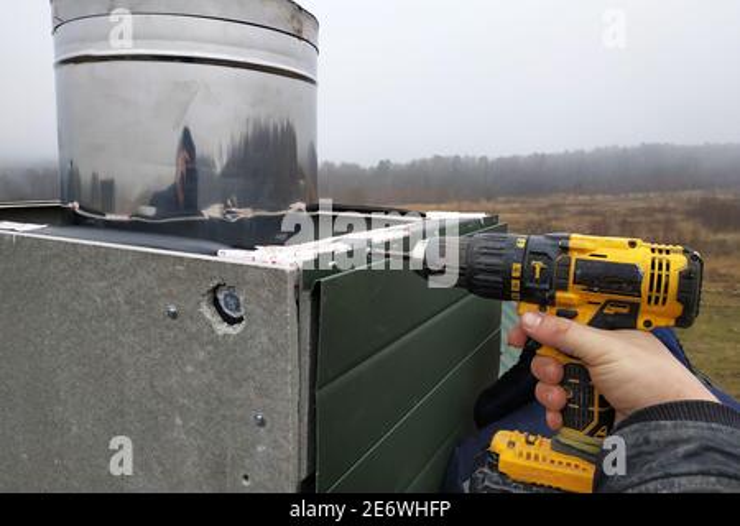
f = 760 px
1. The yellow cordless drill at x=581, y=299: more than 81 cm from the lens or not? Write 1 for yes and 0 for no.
0
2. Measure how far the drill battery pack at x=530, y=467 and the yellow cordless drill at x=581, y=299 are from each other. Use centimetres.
15.2 cm
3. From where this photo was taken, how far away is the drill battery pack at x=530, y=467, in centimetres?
62.4 cm
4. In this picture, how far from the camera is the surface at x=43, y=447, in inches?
21.8 in
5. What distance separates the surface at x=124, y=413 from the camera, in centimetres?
50.9 cm
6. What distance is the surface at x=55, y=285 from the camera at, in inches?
20.7 in
